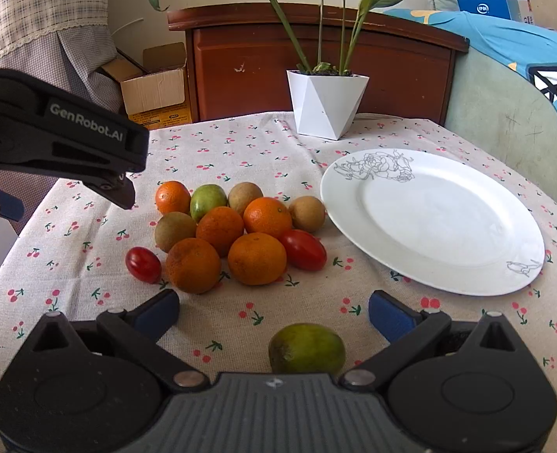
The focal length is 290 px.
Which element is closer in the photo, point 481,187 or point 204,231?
point 204,231

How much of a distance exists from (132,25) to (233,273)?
0.801 metres

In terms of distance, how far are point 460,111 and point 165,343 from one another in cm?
56.5

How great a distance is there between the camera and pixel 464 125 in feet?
1.415

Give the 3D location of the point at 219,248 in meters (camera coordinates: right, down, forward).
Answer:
(-0.035, 0.013, 0.171)

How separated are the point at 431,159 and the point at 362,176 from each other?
99mm

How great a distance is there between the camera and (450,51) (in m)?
0.380

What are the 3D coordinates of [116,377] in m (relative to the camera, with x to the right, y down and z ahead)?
(-0.036, 0.033, 0.051)

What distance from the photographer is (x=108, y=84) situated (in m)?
0.429

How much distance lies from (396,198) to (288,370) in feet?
0.591

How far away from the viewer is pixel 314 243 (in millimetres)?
172

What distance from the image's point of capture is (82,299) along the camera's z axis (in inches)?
5.75

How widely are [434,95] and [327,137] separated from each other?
0.261 m

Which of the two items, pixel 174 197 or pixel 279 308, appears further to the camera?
pixel 174 197

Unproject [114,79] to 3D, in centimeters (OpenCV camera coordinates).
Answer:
(-32.1, -28.9, 45.2)

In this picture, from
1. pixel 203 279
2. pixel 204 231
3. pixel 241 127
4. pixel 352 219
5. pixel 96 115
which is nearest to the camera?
pixel 96 115

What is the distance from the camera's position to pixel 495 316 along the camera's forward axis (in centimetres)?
7.2

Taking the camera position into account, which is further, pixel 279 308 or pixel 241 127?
pixel 241 127

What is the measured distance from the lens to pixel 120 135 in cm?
10.1

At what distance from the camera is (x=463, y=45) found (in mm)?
361

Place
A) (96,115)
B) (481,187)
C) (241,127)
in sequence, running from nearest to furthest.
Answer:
(96,115), (481,187), (241,127)

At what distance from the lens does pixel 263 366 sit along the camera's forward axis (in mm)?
125

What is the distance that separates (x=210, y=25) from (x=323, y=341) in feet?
1.266
